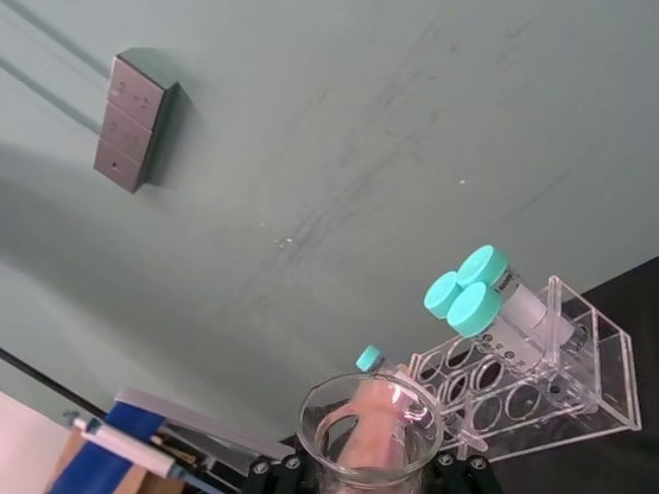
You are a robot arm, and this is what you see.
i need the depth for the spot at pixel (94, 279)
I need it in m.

The camera is 1.252 m from the spot at pixel (94, 279).

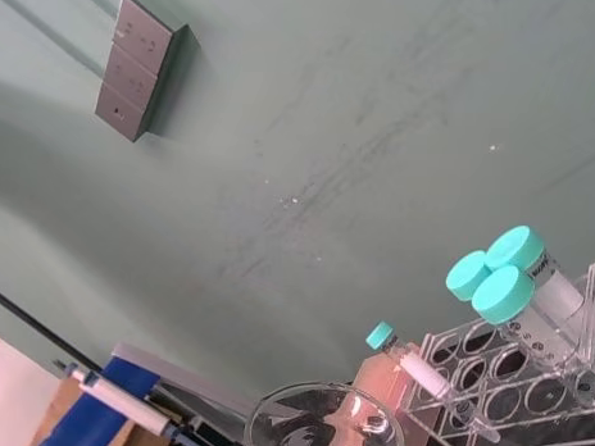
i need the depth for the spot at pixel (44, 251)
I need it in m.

The camera is 1.507 m from the spot at pixel (44, 251).

